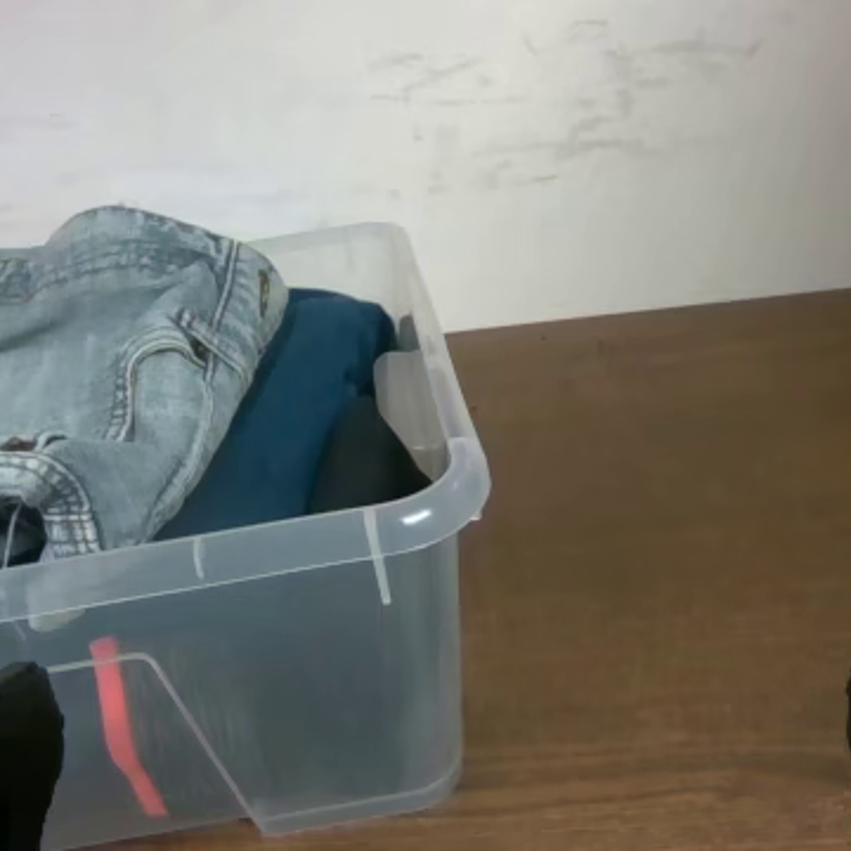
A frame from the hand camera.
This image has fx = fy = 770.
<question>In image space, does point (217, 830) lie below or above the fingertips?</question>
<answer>Point (217, 830) appears below the fingertips in the 2D image.</answer>
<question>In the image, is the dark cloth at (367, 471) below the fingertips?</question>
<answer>No.</answer>
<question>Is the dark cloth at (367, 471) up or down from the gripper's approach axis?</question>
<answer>The gripper should go down.</answer>
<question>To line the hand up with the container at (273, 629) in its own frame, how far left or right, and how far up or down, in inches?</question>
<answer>Shift 1.6 in left and 2.6 in down.</answer>
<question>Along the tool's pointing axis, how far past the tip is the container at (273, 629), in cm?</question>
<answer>Still 9.2 cm.</answer>
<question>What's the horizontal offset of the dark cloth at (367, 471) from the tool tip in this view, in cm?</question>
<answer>Looks like 2.0 cm left.</answer>
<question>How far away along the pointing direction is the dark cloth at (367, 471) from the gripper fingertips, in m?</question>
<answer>Roughly 0.169 m.</answer>
